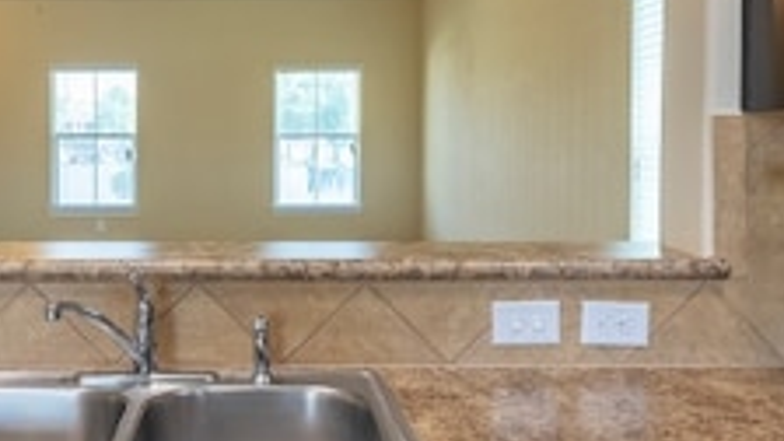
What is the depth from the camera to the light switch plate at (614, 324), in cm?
181.2
